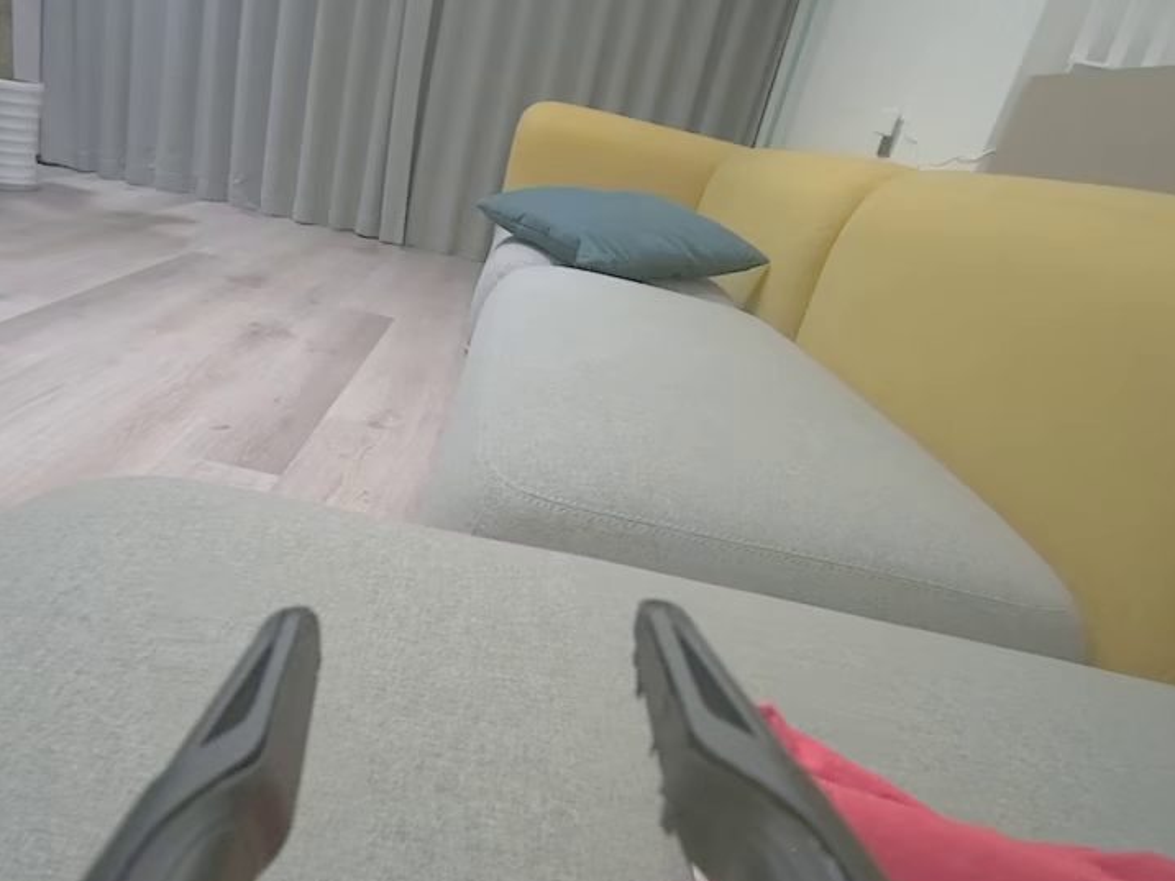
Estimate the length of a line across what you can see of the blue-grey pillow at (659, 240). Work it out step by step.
True size ≈ 65.8 cm
Edges: (478, 204), (767, 262)
Size in the image = √((767 − 478)² + (262 − 204)²) = 295 px
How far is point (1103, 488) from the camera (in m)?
0.729
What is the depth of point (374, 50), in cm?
326.9
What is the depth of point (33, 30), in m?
3.223
